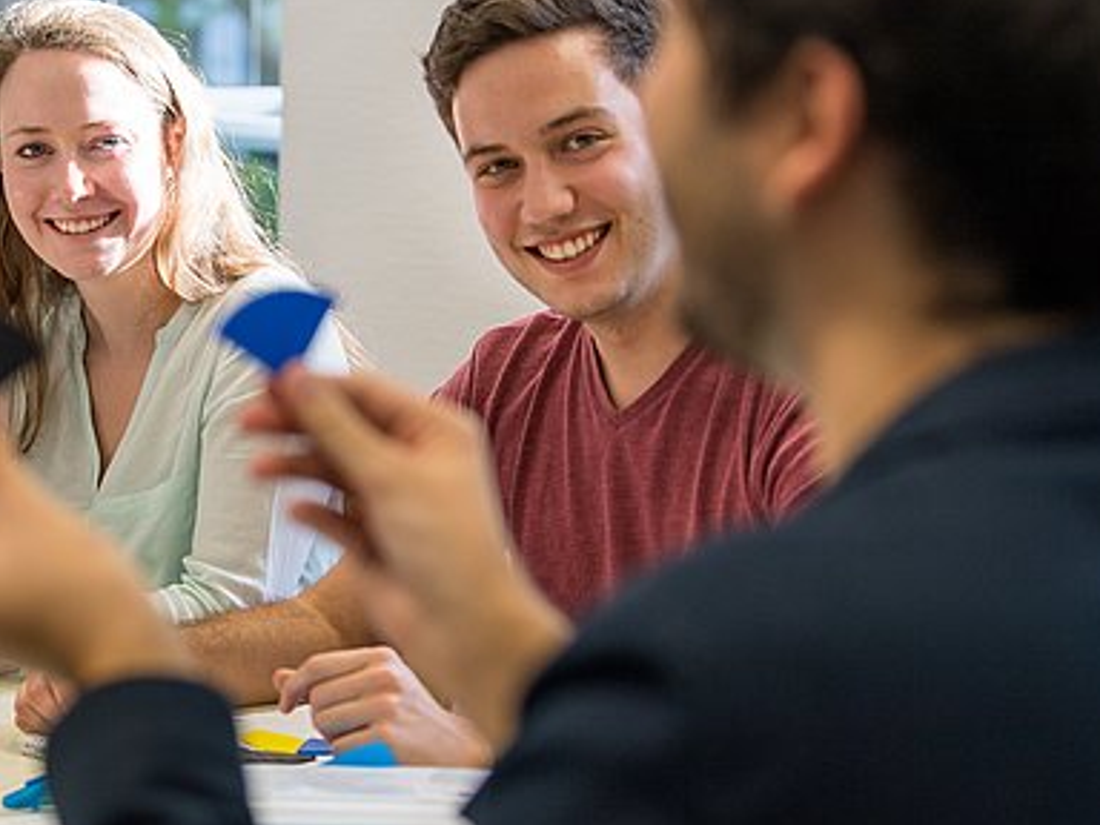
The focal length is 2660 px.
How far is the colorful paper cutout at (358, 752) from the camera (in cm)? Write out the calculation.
Edge pixels: (325, 762), (399, 762)
Actual span: about 5.9 cm
Span in the image = 399 - 325 = 74 px
Depth = focal length * actual span / span in the image = 2660 * 5.9 / 74 = 212.1 cm
